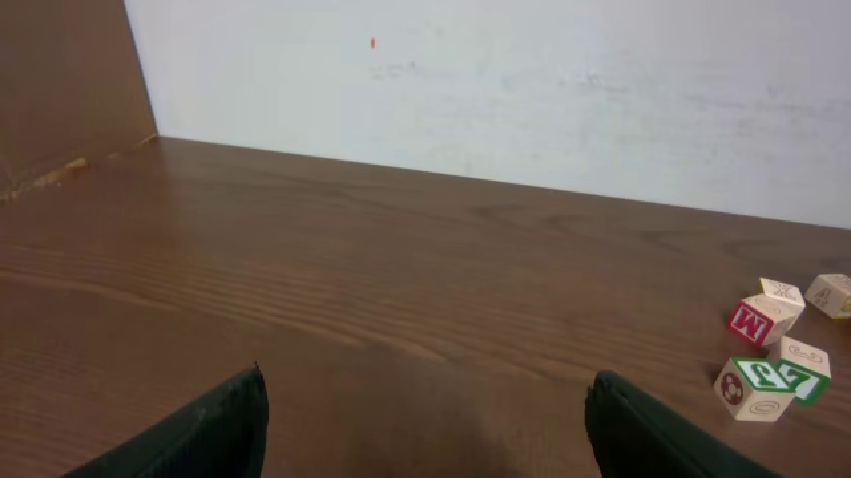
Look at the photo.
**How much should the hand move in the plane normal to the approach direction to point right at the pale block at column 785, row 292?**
Right by 30.9 cm; down by 13.2 cm

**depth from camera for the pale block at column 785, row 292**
37.0 cm

